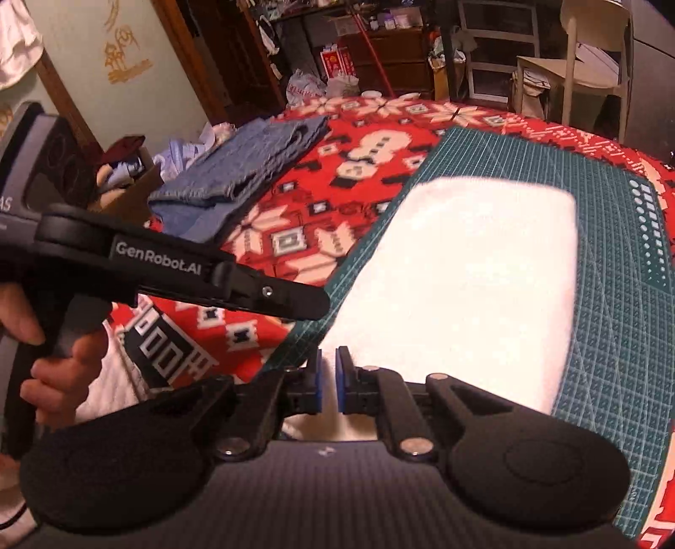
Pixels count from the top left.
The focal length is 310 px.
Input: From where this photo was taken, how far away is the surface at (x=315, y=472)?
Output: 4.9 centimeters
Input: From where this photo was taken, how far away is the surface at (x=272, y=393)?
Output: 7.9 centimeters
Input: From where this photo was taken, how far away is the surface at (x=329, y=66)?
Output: 174.1 centimeters
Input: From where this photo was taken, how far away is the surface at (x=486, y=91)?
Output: 143.7 centimeters
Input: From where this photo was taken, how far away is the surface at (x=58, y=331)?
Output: 10.6 centimeters
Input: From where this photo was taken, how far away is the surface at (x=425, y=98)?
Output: 150.2 centimeters
